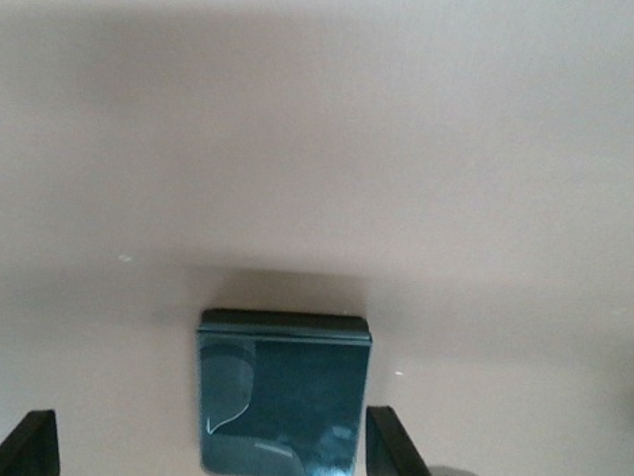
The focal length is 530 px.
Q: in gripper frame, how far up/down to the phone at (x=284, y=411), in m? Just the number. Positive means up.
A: -0.027
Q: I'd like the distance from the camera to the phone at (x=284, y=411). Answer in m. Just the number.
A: 0.226
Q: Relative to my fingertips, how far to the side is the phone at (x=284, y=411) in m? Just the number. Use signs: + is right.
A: 0.028
